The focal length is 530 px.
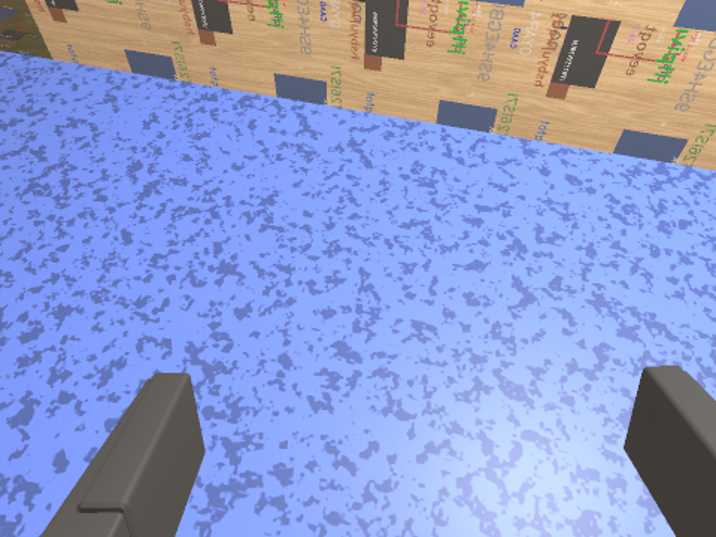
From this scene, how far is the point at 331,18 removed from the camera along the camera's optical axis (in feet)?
1.845

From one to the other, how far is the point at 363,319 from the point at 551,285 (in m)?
0.091

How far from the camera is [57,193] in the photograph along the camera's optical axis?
0.945ft

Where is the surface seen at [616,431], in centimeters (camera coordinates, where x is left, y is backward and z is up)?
(-10.0, -20.7, -6.3)

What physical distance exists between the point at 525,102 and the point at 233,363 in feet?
1.562

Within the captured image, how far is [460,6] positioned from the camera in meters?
0.519

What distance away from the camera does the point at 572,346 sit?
0.231 m

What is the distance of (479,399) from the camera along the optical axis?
21.5cm

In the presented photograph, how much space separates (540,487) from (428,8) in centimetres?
47.5

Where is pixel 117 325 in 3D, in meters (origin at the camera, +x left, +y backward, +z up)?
(0.106, -0.235, -0.025)

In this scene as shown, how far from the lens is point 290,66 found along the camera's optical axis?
0.619 meters

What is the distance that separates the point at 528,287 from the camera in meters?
0.251

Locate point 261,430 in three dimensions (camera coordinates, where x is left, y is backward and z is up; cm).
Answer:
(3.7, -20.6, -6.3)

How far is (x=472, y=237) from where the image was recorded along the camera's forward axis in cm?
27.0

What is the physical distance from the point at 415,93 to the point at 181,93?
32.3 cm

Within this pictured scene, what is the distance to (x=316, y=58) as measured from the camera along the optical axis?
0.603 metres
